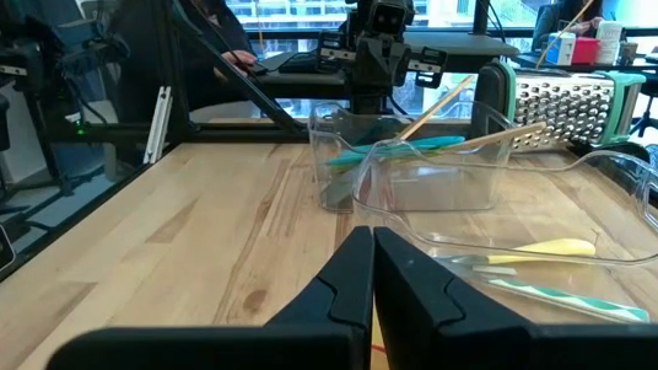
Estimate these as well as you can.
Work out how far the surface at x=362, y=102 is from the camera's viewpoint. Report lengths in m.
0.701
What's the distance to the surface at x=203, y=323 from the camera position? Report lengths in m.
0.332
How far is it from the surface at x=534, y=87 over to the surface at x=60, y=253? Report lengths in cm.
67.4
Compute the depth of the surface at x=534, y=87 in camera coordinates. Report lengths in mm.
609
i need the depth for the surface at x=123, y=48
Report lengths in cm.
75.9
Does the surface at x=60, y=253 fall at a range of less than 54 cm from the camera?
yes
